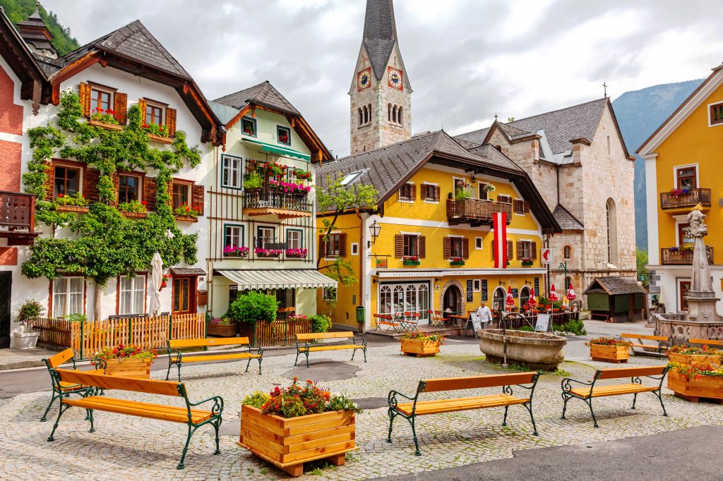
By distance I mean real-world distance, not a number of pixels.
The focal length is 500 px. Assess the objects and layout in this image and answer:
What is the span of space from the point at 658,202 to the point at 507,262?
10.2 m

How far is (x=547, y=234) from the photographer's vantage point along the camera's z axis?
3525 cm

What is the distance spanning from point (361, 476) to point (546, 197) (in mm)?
39816

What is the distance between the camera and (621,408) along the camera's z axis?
9.88 meters

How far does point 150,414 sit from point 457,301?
79.4ft

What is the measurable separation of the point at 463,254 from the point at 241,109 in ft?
49.9

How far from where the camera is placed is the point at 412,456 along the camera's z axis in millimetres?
6781

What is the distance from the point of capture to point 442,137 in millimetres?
29688

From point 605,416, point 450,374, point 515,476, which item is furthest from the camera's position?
point 450,374

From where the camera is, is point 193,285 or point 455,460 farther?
point 193,285

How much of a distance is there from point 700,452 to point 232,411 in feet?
24.4

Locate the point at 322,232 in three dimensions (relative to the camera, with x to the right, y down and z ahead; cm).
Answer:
(-209, -43, 2670)

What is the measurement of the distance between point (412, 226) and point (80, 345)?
16.9m

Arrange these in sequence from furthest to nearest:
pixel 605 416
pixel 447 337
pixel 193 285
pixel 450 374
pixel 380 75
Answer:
1. pixel 380 75
2. pixel 447 337
3. pixel 193 285
4. pixel 450 374
5. pixel 605 416

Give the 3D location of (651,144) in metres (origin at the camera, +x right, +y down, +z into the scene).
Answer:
(18.39, -6.07, 31.80)

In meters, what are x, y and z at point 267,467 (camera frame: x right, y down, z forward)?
(-1.19, 2.86, 6.32)

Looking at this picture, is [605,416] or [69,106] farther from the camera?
[69,106]

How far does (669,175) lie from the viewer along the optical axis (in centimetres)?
3133

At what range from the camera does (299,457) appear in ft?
19.9

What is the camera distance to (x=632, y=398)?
1076cm

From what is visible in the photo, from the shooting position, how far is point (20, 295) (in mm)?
15773

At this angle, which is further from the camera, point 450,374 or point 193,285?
point 193,285

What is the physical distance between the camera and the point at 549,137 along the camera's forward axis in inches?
1804
